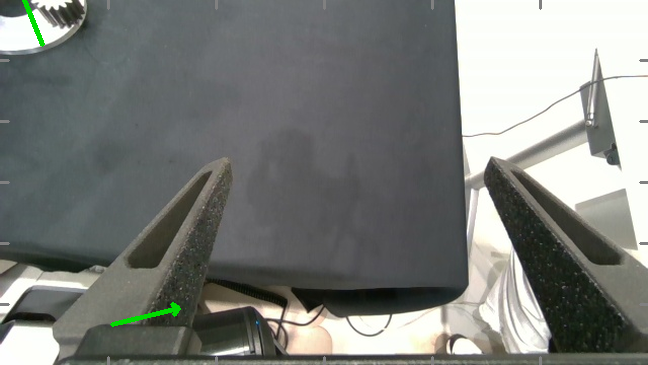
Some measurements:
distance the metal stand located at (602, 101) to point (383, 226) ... 572 mm
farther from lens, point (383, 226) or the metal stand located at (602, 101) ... the metal stand located at (602, 101)
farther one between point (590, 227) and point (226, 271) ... point (226, 271)
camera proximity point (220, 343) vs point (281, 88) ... point (220, 343)
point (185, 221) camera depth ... 92 mm
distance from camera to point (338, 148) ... 419 mm
